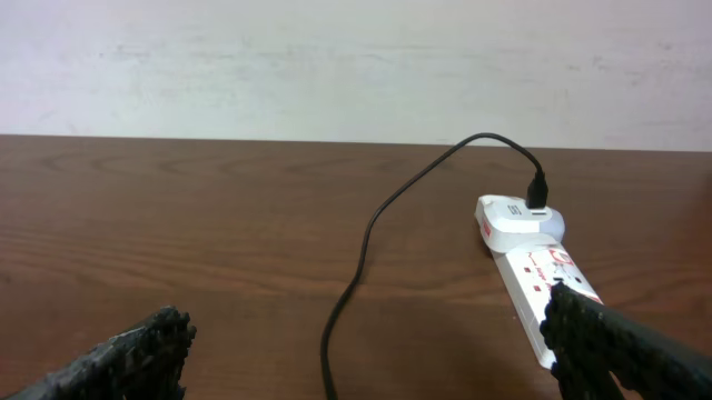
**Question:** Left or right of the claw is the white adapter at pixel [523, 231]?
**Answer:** Right

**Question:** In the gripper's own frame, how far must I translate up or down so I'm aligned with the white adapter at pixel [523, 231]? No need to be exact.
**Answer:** 0.09 m down

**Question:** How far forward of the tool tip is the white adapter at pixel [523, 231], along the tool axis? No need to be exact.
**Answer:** ~0.21 m

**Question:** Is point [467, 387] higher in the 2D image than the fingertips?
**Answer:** No

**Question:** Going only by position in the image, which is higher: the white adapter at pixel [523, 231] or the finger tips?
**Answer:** The white adapter at pixel [523, 231]

